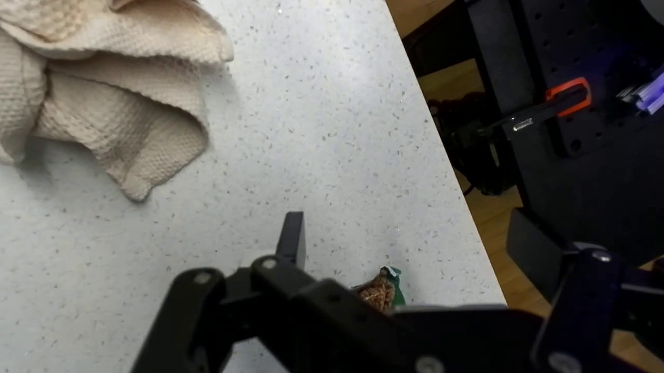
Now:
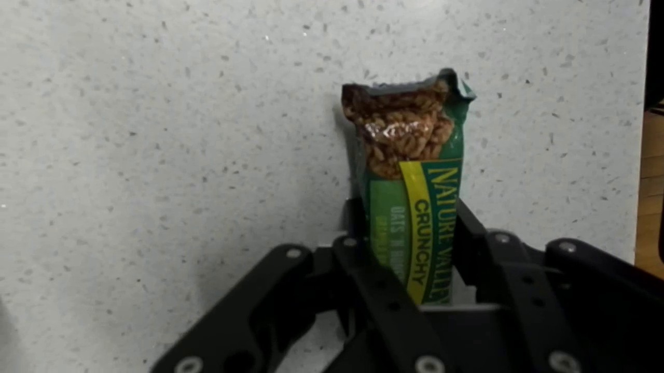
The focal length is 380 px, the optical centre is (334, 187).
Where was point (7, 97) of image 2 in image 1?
[124, 354]
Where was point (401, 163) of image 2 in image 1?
hidden
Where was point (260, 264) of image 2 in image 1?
on the gripper
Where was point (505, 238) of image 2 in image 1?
on the gripper
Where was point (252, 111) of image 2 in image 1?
hidden
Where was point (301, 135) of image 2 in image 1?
hidden
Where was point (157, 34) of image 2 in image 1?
hidden
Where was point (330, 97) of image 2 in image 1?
hidden
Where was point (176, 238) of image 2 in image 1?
out of view
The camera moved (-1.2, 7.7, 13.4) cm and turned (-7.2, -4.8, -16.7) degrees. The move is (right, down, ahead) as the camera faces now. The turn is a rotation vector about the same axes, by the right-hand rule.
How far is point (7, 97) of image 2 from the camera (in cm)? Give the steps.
Match in image 1: (124, 354)
Lens distortion: small
With the camera's turn undone = (124, 354) rotated by (7.2, 4.8, 16.7) degrees = (141, 238)
Parallax in y = 238 - 97 = 141 px
Pixels from centre = 238 - 187 = 51 px
Depth = (focal length * move down - pixels from centre * move ahead) / parallax = (380 * 7.7 - 51 * 13.4) / 141 = (2926 - 683.4) / 141 = 2242.6 / 141 = 15.9 cm
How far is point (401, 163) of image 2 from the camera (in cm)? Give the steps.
Match in image 1: hidden, so can't triangulate
Depth by eye: about 13.4 cm
